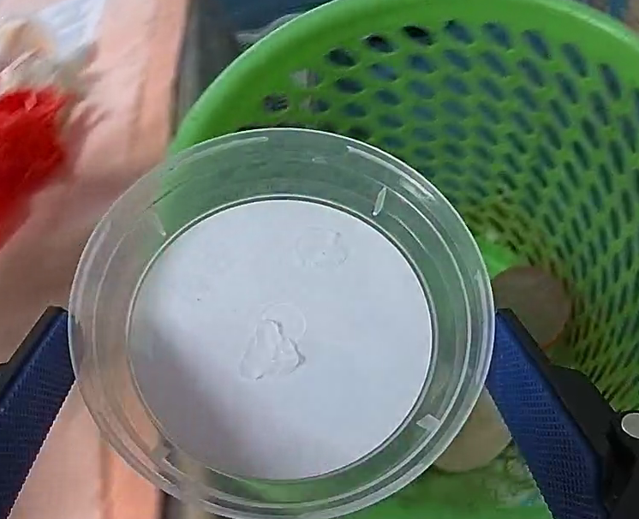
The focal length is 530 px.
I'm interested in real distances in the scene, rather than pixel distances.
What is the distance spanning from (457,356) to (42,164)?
24.2 centimetres

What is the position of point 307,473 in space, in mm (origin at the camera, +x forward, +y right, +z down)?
(103, -2, 44)

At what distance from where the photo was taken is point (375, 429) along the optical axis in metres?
0.105

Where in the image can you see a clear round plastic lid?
(282, 326)

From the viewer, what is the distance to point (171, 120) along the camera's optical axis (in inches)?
10.90

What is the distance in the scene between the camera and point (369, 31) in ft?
0.891

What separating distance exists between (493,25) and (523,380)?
235mm

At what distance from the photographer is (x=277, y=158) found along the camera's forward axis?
0.116m

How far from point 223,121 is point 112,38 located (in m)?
0.177

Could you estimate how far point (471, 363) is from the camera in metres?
0.107

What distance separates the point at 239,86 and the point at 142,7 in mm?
185

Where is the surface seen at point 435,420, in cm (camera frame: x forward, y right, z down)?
(10.5, 2.4, 3.4)

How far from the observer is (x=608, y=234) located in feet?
0.975

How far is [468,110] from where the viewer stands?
321 millimetres

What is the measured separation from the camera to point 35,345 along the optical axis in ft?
0.303

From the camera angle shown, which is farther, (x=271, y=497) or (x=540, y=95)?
(x=540, y=95)

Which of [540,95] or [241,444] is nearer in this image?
[241,444]

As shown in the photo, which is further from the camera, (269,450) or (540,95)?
(540,95)
